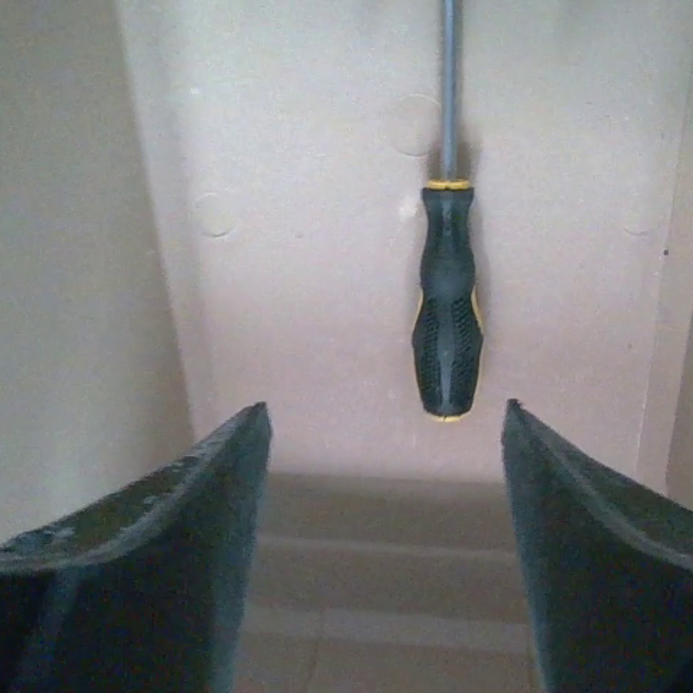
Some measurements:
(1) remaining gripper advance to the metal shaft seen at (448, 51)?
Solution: 0.114 meters
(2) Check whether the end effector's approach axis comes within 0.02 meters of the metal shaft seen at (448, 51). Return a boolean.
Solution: false
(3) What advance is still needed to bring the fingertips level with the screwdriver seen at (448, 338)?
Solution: 0.055 meters
